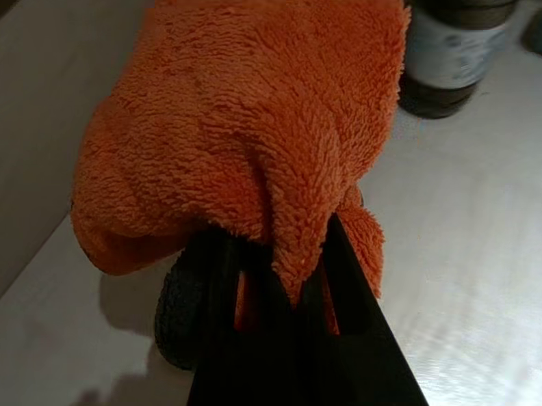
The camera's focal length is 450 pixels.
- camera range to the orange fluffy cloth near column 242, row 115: 0.099 m.
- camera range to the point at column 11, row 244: 0.302 m.
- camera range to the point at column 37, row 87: 0.271 m.
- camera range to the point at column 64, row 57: 0.281 m.
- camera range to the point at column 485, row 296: 0.298 m.
